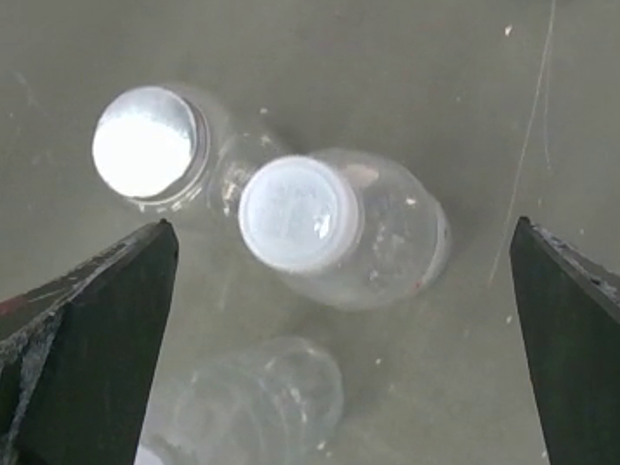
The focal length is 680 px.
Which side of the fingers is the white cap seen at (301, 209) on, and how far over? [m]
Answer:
0.012 left
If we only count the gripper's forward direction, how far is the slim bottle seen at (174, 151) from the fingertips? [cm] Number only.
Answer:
11.1
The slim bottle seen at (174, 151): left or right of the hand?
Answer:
left
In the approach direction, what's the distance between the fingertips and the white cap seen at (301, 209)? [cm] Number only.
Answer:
2.5
